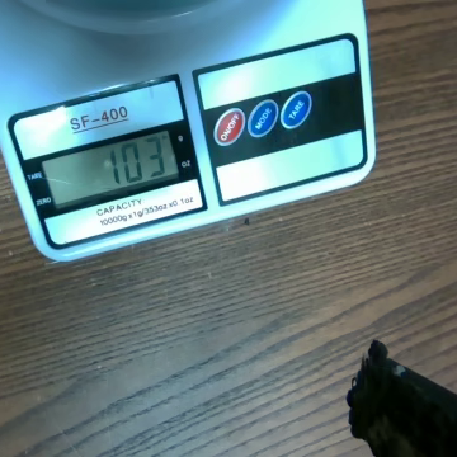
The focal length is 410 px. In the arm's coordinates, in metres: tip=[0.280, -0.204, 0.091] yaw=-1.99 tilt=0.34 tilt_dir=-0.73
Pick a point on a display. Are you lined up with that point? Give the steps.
Display: at (132, 164)
Going straight down, the gripper lands at: (144, 274)
Offset right in the picture ≈ -0.005 m
Offset up in the picture ≈ 0.050 m
Picture right, in the arm's axes = (cos(yaw), sin(yaw)) = (cos(-1.99), sin(-1.99)) = (-0.407, -0.913)
Picture up, in the arm's axes = (-sin(yaw), cos(yaw)) = (0.913, -0.407)
Move = offset right × picture right + offset up × picture up = -0.005 × (-0.407, -0.913) + 0.050 × (0.913, -0.407) = (0.048, -0.016) m
Target = tip + move = (0.280, -0.204) + (0.048, -0.016) = (0.328, -0.220) m
Length of the move = √(0.048² + (-0.016)²) = 0.051 m
Lined up (within 0.02 m)? 0.051 ≥ 0.02, so no
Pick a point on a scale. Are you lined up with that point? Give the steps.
Scale: at (180, 108)
Going straight down, the gripper lands at: (144, 274)
Offset right in the picture ≈ 0.014 m
Offset up in the picture ≈ 0.072 m
Picture right, in the arm's axes = (cos(yaw), sin(yaw)) = (cos(-1.99), sin(-1.99)) = (-0.407, -0.913)
Picture up, in the arm's axes = (-sin(yaw), cos(yaw)) = (0.913, -0.407)
Move = offset right × picture right + offset up × picture up = 0.014 × (-0.407, -0.913) + 0.072 × (0.913, -0.407) = (0.060, -0.042) m
Target = tip + move = (0.280, -0.204) + (0.060, -0.042) = (0.340, -0.246) m
Length of the move = √(0.060² + (-0.042)²) = 0.073 m
Lined up (within 0.02 m)? 0.073 ≥ 0.02, so no
